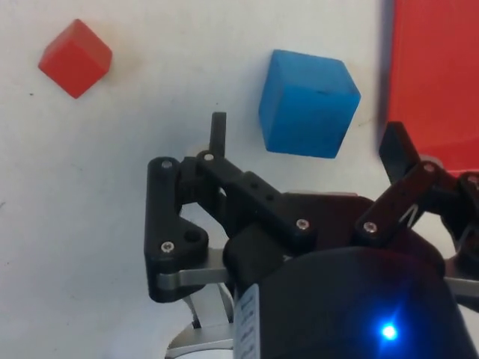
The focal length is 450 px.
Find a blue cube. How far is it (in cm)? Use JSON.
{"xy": [308, 102], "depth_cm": 27.1}
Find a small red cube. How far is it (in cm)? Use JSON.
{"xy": [75, 58], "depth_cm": 26.6}
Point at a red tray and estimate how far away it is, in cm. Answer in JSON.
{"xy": [434, 74], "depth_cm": 32.2}
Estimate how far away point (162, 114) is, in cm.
32.8
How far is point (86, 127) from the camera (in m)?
0.330
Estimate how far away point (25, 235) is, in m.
0.394
